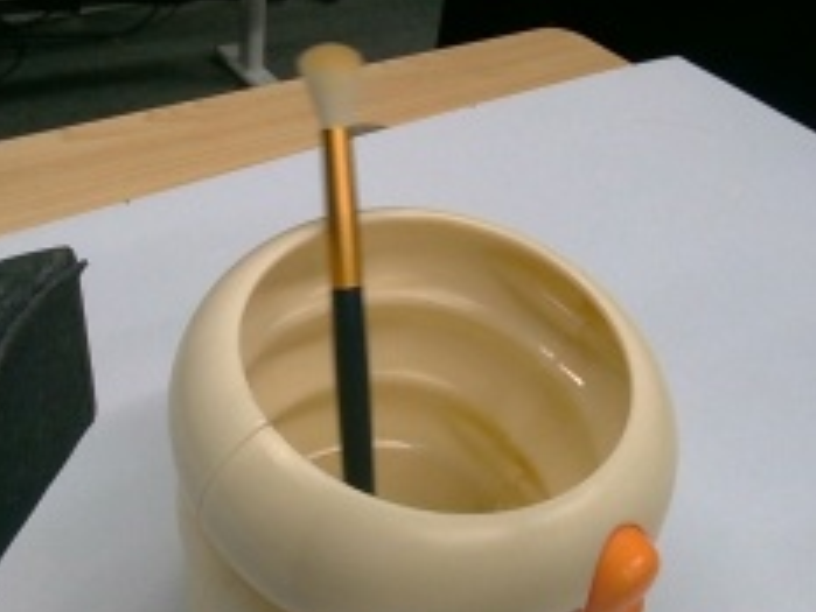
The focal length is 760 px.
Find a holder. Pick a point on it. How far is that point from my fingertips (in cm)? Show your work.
Where the fingertips would meet: at (450, 292), depth ~ 11.4 cm
Holder: at (432, 540), depth ~ 12.0 cm
Forward = object depth - fingertip depth = 12.0 - 11.4 = 0.6 cm
Right of the fingertips ~ -0.2 cm
Down from the fingertips ~ 4.0 cm
Distance = sqrt(forward**2 + right**2 + down**2) = sqrt(0.6**2 + (-0.2)**2 + 4.0**2) = 4.0 cm
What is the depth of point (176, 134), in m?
0.406
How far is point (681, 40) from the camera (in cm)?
112.0
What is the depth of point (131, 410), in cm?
24.7
